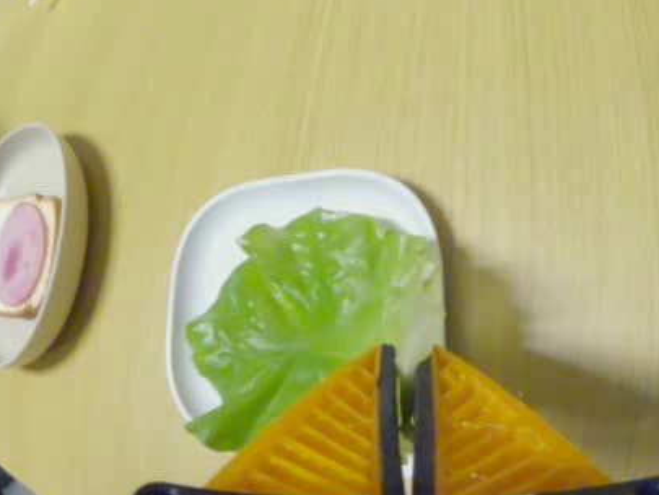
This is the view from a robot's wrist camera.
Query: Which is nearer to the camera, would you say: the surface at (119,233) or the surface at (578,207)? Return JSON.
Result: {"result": "surface at (578,207)"}
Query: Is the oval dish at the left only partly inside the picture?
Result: Yes, it's cut off.
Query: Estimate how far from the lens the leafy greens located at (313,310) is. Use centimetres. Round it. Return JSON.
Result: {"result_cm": 19}
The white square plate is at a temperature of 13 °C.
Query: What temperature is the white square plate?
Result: 13 °C
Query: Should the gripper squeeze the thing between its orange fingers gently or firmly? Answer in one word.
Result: Gently
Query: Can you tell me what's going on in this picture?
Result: An orange gripper is reaching toward a green lettuce leaf on a white plate, with a dish holding a slice of bread topped with something round and pink off to the left on a wood-grain table.
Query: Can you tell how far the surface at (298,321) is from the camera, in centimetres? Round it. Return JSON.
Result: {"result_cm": 19}
